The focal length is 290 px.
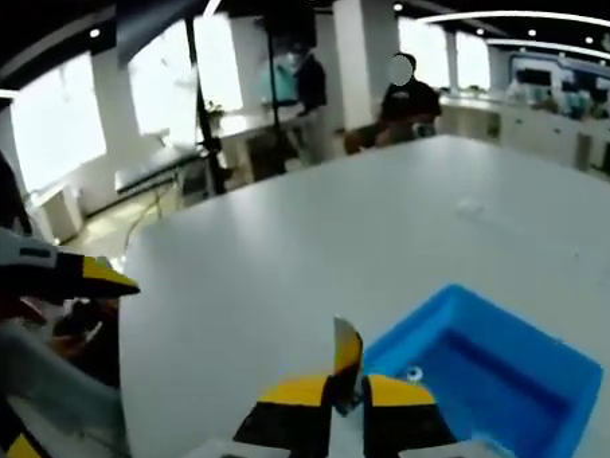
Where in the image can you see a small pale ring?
(411, 374)

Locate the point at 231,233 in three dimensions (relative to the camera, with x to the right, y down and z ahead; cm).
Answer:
(-13.7, 0.7, 51.7)

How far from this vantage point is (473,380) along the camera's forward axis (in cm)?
18.8

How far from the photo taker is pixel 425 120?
1.986 meters

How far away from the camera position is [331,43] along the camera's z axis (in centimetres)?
382.2

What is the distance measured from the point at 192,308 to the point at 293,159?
2048 millimetres

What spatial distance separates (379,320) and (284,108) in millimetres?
2121

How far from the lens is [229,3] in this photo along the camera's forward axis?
301.7 cm

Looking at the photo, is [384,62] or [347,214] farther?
[384,62]

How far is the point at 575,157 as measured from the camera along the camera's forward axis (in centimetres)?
145.1

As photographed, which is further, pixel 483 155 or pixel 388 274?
pixel 483 155

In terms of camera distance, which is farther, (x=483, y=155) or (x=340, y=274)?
(x=483, y=155)

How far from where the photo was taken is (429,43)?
399.4cm

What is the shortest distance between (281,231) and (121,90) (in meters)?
4.238

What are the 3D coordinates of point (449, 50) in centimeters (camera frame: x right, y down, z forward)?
(263.1, -350.6, 415.0)

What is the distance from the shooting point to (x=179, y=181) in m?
2.114

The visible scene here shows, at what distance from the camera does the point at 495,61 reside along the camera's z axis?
4.127 m

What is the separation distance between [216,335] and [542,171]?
33.89 inches
